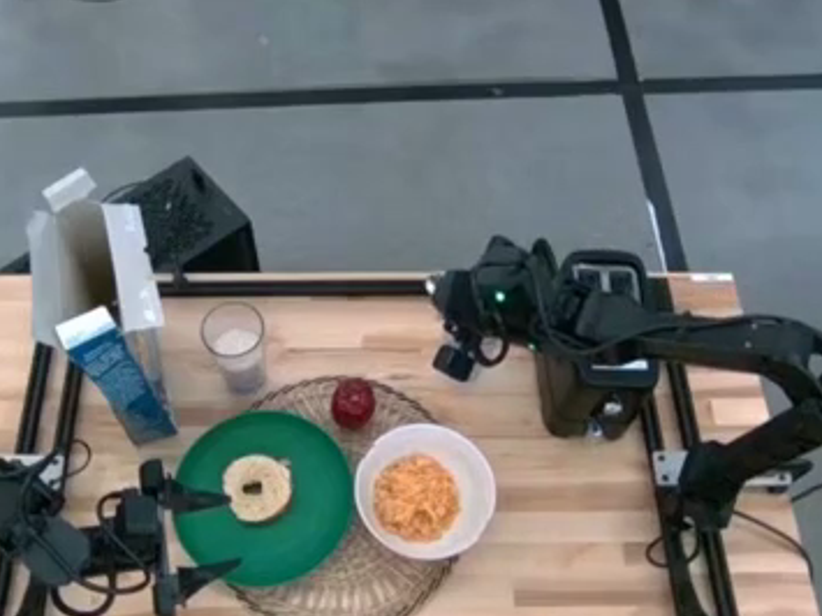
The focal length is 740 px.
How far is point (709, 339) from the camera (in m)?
0.71
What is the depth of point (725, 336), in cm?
70.6
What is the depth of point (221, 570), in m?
0.82
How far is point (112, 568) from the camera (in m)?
0.80
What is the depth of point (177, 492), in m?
0.85
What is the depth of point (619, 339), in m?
0.75
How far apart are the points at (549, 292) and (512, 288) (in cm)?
4.5
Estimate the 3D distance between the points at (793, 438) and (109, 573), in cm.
73.6
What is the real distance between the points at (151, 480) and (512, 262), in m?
0.47
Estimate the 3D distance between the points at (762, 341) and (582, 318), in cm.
17.0
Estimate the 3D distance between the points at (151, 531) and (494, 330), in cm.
44.4
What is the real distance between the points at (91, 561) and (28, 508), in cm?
8.9
